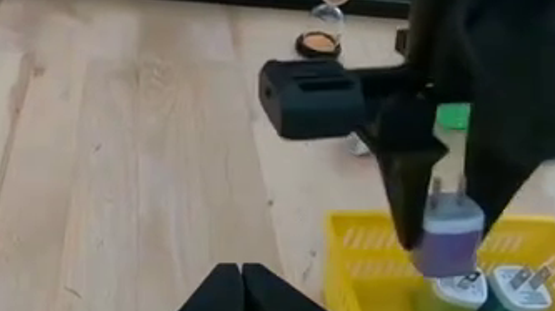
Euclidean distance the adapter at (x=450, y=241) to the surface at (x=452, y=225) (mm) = 9
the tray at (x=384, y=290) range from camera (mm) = 353
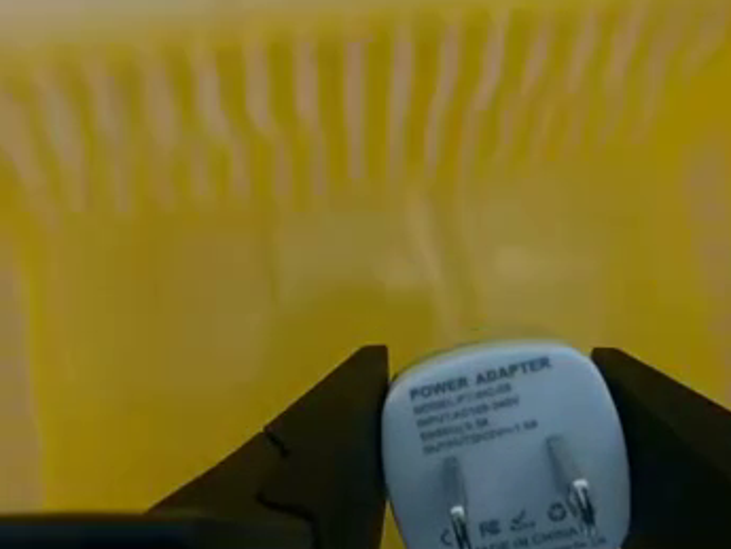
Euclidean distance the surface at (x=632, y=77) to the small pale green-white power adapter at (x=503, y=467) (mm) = 91
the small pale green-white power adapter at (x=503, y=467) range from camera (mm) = 77
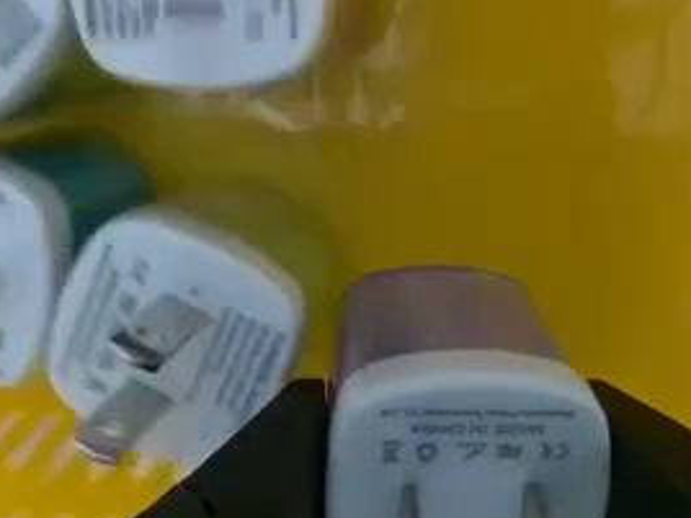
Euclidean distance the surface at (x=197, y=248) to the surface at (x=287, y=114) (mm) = 35
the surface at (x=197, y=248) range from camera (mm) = 99
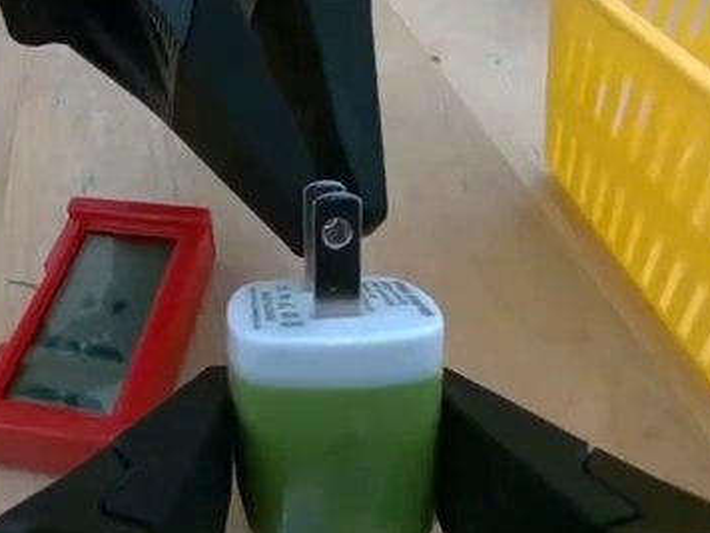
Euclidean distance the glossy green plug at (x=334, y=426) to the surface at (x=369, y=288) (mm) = 22
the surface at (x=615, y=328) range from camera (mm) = 150
